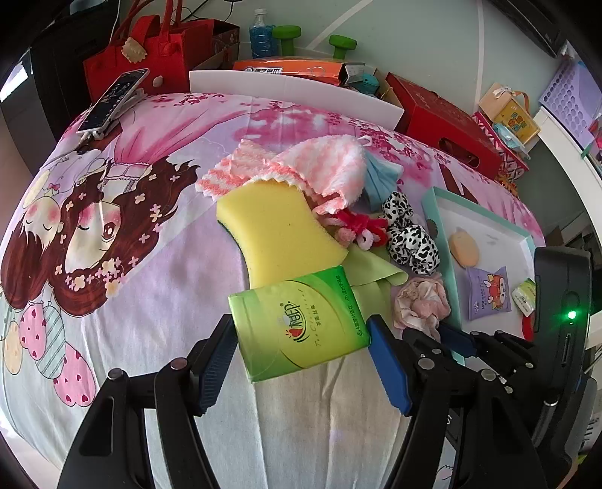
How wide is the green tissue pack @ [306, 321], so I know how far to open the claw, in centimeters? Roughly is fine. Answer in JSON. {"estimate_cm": 6}
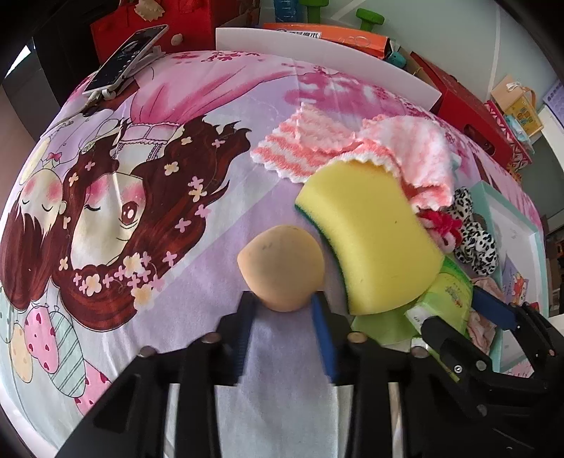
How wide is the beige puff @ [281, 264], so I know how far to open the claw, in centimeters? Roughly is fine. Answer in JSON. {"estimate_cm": 5}
